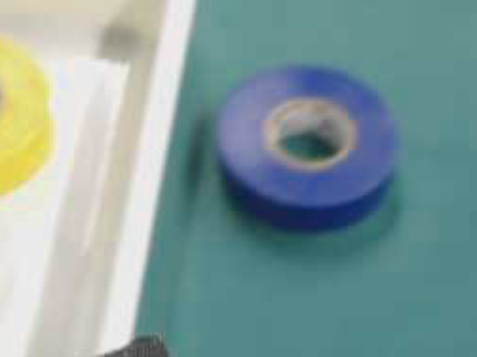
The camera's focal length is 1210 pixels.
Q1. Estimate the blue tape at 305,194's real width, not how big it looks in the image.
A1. about 0.072m

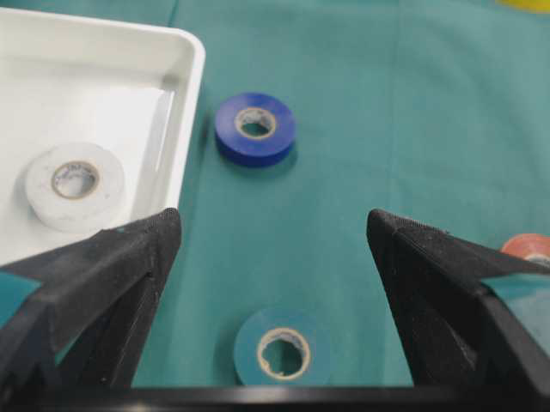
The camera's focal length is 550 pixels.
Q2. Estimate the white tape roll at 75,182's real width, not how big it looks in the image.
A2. about 0.074m

